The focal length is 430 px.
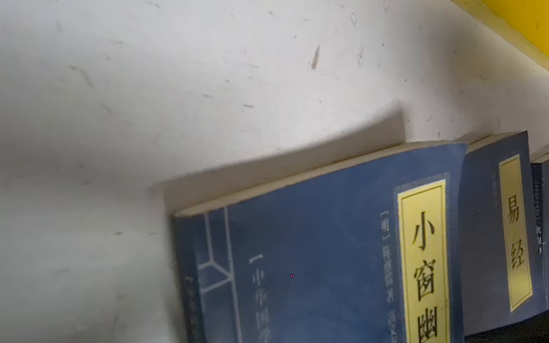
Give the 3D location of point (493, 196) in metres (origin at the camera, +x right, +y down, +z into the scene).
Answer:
(0.130, 0.014, 0.247)

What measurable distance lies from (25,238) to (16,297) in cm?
1.0

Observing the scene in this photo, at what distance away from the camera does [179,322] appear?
0.11 metres

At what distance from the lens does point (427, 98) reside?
208 mm

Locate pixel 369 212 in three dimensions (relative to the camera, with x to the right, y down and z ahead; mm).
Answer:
(32, 13, 141)

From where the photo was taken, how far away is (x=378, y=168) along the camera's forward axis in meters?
0.14

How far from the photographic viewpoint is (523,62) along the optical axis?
0.35 metres

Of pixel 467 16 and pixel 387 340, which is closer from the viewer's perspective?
pixel 387 340

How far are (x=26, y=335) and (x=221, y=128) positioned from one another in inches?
2.36

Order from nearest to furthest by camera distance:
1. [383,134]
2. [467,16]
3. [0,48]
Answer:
1. [0,48]
2. [383,134]
3. [467,16]

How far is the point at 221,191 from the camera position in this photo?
0.12 m

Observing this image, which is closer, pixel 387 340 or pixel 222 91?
pixel 222 91

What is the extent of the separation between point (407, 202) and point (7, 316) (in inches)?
4.88

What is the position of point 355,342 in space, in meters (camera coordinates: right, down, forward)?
(0.027, 0.053, 0.141)

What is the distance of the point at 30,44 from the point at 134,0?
0.079ft

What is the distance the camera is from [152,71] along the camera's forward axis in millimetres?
100

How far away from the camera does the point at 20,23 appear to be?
8.1 centimetres

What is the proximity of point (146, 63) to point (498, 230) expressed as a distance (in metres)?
0.23

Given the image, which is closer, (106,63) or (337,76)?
(106,63)

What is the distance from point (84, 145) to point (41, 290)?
2.7cm

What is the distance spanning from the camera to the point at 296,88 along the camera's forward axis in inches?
5.33

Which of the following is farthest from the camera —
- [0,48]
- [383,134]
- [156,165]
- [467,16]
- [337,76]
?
[467,16]

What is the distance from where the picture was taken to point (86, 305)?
9.0cm
